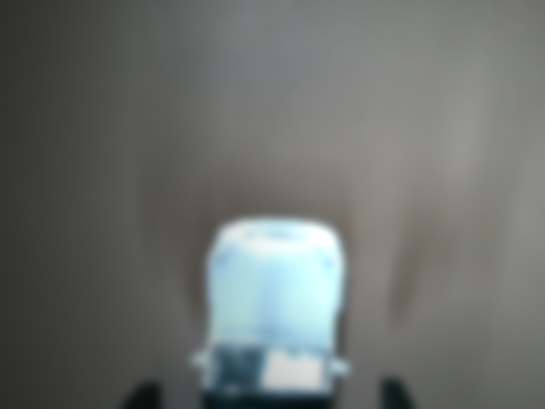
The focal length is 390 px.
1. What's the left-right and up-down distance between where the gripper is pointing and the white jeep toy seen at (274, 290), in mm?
right: 2 mm, up: 48 mm
